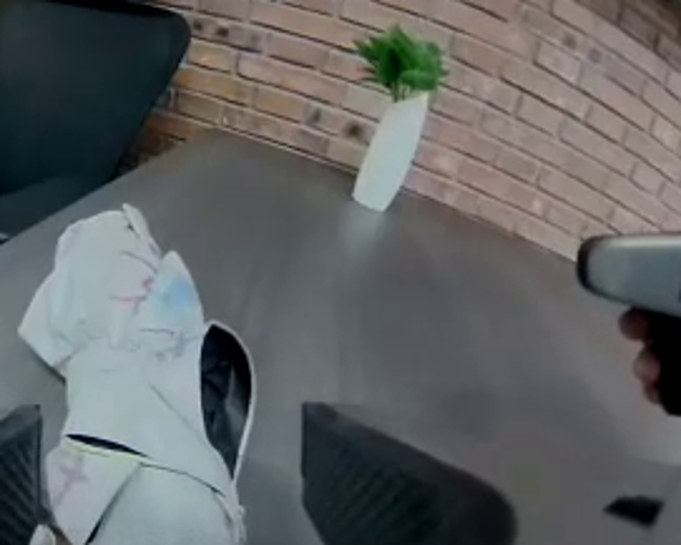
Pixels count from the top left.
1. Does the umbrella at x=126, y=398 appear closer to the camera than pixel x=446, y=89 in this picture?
Yep
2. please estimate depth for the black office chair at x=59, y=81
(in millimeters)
I'd say 549 mm.
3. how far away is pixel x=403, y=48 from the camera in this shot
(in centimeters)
54.5 cm, roughly.
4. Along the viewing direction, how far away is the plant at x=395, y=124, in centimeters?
Around 61.5 cm.
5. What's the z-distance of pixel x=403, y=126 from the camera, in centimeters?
I'd say 61.7 cm.
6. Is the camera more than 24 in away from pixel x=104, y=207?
Nope
